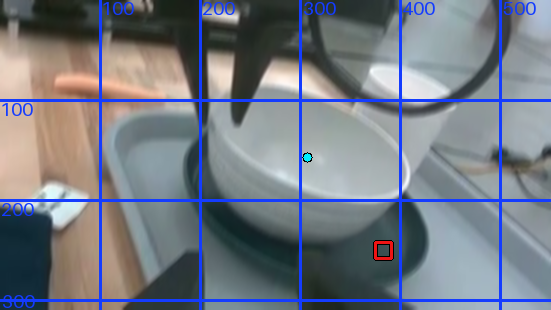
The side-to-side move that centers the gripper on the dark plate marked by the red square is 128 millimetres to the right.
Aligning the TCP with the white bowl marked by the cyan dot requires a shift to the right.
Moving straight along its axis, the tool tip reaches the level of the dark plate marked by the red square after 244 millimetres.
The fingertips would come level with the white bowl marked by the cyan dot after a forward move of 298 millimetres.
